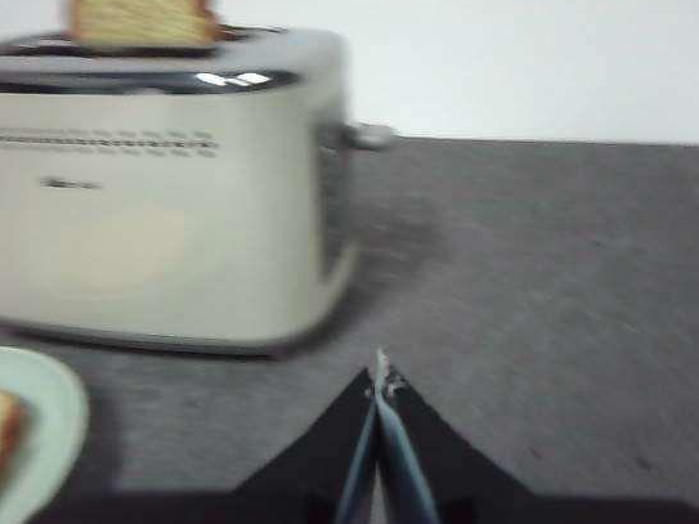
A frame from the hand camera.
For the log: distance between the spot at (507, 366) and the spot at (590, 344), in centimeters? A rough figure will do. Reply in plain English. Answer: The spot at (590, 344) lies at a distance from the spot at (507, 366) of about 6 centimeters.
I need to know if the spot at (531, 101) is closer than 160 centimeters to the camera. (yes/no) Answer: yes
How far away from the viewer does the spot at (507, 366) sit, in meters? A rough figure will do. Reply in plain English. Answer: Measured from the camera, the spot at (507, 366) is 0.36 meters away.
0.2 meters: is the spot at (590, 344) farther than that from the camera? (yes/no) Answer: yes
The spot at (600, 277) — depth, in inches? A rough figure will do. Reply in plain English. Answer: The spot at (600, 277) lies at roughly 17 inches from the camera.
